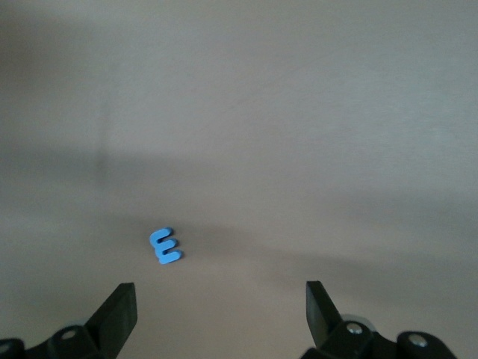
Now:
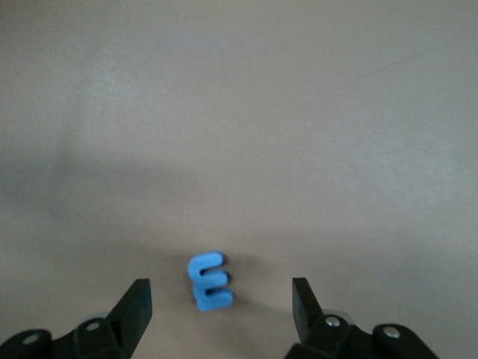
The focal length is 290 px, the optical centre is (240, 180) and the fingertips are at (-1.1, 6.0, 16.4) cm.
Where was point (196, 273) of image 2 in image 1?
[155, 241]
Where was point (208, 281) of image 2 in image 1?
[163, 246]
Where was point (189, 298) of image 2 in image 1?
[154, 257]
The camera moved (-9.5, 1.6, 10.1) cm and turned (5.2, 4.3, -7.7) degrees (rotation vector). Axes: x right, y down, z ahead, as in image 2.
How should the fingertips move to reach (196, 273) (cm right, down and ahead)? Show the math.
Same point in image 1: (155, 241)
Lens distortion: small
Corrected for the turn = (155, 241) rotated by (-5.2, -4.3, 7.7) degrees = (119, 257)
Parallax in x = 119 - 196 = -77 px
Pixels from centre = 119 - 240 = -121 px
Depth = (focal length * move right - pixels from centre * move ahead) / parallax = (290 * (-9.5) - (-121) * 10.1) / (-77) = (-2755 - (-1222.1)) / (-77) = -1532.9 / (-77) = 19.9 cm
Right of the camera = (x - centre x) * depth / focal length = (196 - 240) * 19.9 / 290 = -3.0 cm
Down from the camera = (y - centre y) * depth / focal length = (273 - 180) * 19.9 / 290 = 6.4 cm
From the fingertips = (right, down, depth) - fingertips = (-3.0, 6.4, 19.9) - (-1.1, 6.0, 16.4) = (-1.9, 0.4, 3.5) cm
Would closing now pinch that exact spot? no
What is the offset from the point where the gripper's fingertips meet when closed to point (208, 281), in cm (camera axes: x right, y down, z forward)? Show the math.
Same point in image 1: (163, 246)
Lens distortion: small
Corrected for the turn = (163, 246) rotated by (-5.2, -4.3, 7.7) degrees = (127, 263)
Parallax in x = 127 - 208 = -81 px
Pixels from centre = 127 - 240 = -113 px
Depth = (focal length * move right - pixels from centre * move ahead) / parallax = (290 * (-9.5) - (-113) * 10.1) / (-81) = (-2755 - (-1141.3)) / (-81) = -1613.7 / (-81) = 19.9 cm
Right of the camera = (x - centre x) * depth / focal length = (208 - 240) * 19.9 / 290 = -2.2 cm
Down from the camera = (y - centre y) * depth / focal length = (281 - 180) * 19.9 / 290 = 6.9 cm
From the fingertips = (right, down, depth) - fingertips = (-2.2, 6.9, 19.9) - (-1.1, 6.0, 16.4) = (-1.1, 0.9, 3.5) cm
Would closing now pinch that exact spot? no
